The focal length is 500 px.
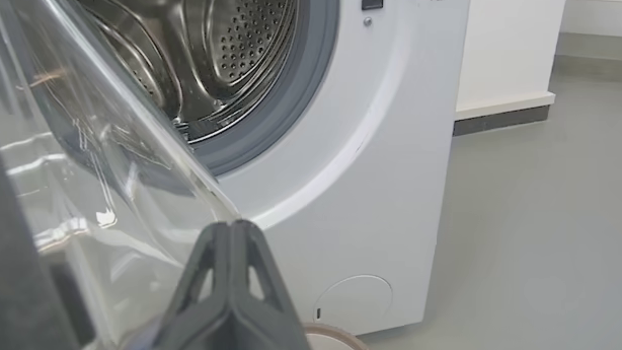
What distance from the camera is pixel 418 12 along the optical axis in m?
0.512

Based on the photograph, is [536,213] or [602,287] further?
[536,213]

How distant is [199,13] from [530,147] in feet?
2.849

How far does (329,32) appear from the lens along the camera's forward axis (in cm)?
51.3

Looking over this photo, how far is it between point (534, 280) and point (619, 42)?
4.160 ft

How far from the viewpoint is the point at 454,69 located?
55.4cm

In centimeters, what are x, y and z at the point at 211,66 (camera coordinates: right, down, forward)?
(-17.9, -19.4, 88.2)

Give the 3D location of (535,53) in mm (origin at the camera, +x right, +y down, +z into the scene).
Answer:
(542, -296, 1310)

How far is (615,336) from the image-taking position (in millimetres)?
759

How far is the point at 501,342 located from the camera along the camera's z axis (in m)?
0.749

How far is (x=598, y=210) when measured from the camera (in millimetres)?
1042

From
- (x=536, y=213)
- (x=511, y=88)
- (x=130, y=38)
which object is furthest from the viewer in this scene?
(x=511, y=88)

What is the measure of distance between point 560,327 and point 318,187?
462mm

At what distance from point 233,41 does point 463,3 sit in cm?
45.7

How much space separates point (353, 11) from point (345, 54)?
42mm

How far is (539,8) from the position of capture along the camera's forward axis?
4.130ft

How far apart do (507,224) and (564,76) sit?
0.908 m

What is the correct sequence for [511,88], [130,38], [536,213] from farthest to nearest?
[511,88]
[536,213]
[130,38]

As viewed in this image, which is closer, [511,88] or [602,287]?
[602,287]

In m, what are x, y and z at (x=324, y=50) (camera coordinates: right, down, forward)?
(0.012, -0.127, 0.521)

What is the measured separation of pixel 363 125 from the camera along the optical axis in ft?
1.861

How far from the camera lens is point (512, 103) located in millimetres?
1353
